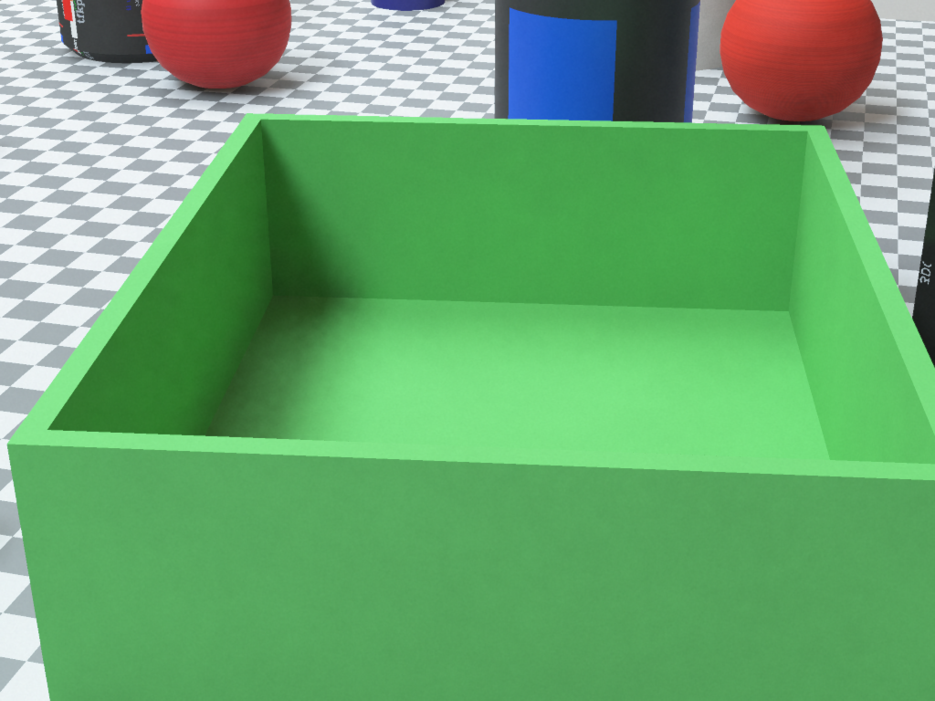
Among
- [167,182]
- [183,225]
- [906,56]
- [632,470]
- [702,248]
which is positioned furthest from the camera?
[906,56]

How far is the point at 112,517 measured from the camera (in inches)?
10.55

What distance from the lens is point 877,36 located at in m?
0.61

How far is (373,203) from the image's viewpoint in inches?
17.55

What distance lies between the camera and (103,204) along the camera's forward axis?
1.790 feet

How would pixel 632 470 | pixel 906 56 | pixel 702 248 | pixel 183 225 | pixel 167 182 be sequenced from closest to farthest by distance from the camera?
pixel 632 470
pixel 183 225
pixel 702 248
pixel 167 182
pixel 906 56

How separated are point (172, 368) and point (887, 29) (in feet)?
1.81

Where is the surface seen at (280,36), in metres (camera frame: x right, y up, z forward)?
(-0.086, 0.145, 0.665)

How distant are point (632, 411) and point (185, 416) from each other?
12.0cm

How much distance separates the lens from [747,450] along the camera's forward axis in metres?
0.38

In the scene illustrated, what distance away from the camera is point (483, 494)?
10.20 inches

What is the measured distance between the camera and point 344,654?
10.94 inches

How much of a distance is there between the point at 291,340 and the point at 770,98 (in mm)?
275

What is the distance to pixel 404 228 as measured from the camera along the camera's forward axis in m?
0.45

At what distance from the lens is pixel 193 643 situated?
28.0cm

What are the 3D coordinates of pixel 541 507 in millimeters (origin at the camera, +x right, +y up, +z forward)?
(13, -28, 259)

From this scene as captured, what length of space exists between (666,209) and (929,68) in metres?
0.33

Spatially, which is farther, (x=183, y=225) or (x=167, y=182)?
(x=167, y=182)

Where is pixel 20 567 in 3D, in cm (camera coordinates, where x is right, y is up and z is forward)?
(-10.3, -5.0, 33.4)

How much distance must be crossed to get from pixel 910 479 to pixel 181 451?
12.9 cm

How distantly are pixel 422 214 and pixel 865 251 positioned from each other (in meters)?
0.15

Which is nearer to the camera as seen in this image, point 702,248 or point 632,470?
point 632,470
